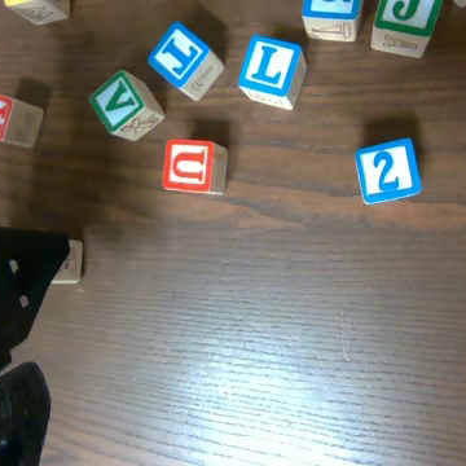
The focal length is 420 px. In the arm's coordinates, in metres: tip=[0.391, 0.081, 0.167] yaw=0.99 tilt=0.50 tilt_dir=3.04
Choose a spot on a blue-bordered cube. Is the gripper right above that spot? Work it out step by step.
Blue-bordered cube: pixel (337, 27)
Going straight down, the gripper lands at: (313, 290)
Error right in the image ≈ 0.015 m
Error up in the image ≈ 0.152 m
Image right, in the arm's axes = (cos(yaw), sin(yaw)) = (cos(0.99), sin(0.99)) = (0.549, 0.836)
Image up, in the arm's axes = (-sin(yaw), cos(yaw)) = (-0.836, 0.549)
Move = error right × image right + error up × image up = 0.015 × (0.549, 0.836) + 0.152 × (-0.836, 0.549) = (-0.119, 0.096) m
New position = tip + move = (0.391, 0.081) + (-0.119, 0.096) = (0.272, 0.177) m
Distance to move = √((-0.119)² + 0.096²) = 0.153 m
Lined up (within 0.02 m)? 0.153 ≥ 0.02, so no
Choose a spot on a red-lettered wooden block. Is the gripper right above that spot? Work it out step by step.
Red-lettered wooden block: pixel (196, 157)
Going straight down, the gripper lands at: (313, 290)
Error right in the image ≈ -0.066 m
Error up in the image ≈ 0.080 m
Image right, in the arm's axes = (cos(yaw), sin(yaw)) = (cos(0.99), sin(0.99)) = (0.549, 0.836)
Image up, in the arm's axes = (-sin(yaw), cos(yaw)) = (-0.836, 0.549)
Move = error right × image right + error up × image up = -0.066 × (0.549, 0.836) + 0.080 × (-0.836, 0.549) = (-0.103, -0.011) m
New position = tip + move = (0.391, 0.081) + (-0.103, -0.011) = (0.288, 0.070) m
Distance to move = √((-0.103)² + (-0.011)²) = 0.104 m
Lined up (within 0.02 m)? 0.104 ≥ 0.02, so no
